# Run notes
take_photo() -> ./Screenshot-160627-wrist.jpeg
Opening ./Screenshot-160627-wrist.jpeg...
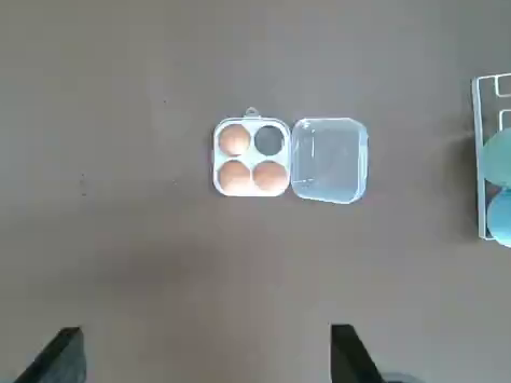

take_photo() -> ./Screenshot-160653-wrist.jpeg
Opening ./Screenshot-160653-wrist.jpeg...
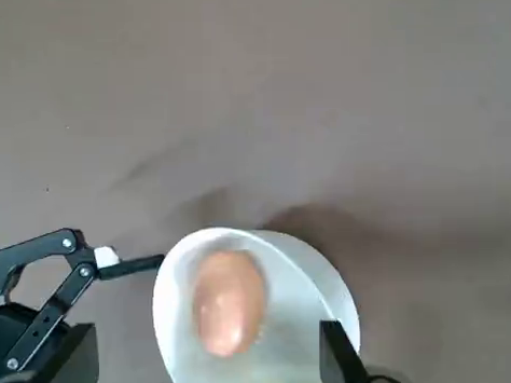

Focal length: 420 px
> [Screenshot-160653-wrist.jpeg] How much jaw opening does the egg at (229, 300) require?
Around 3.9 cm
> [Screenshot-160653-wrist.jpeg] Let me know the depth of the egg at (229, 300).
Around 20.9 cm
